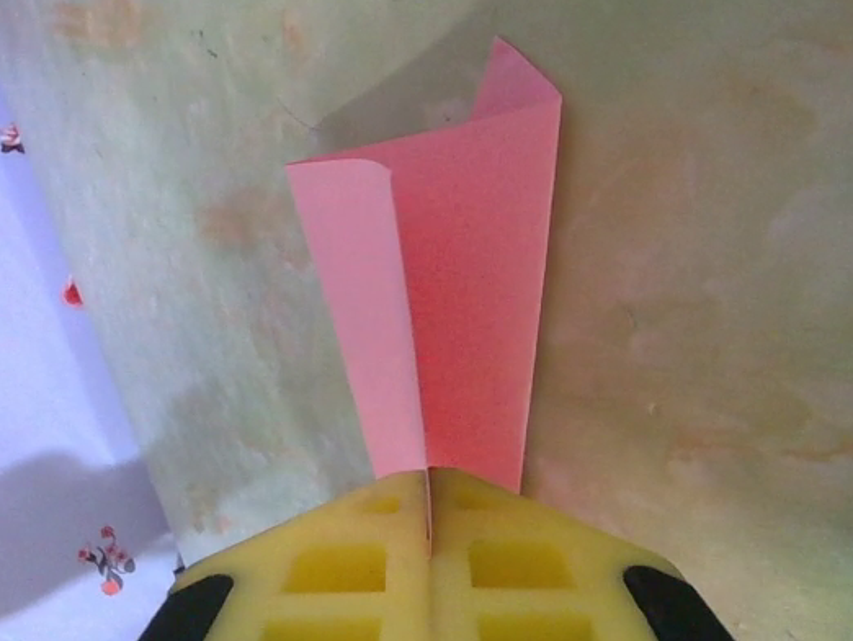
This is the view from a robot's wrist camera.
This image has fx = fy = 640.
### relative position of the paper @ column 424, row 226 wrt fingertips in gripper coords
[A] left: 0.1 cm, down: 3.2 cm and forward: 2.7 cm
[B] left: 0.1 cm, up: 3.2 cm and forward: 2.7 cm
B

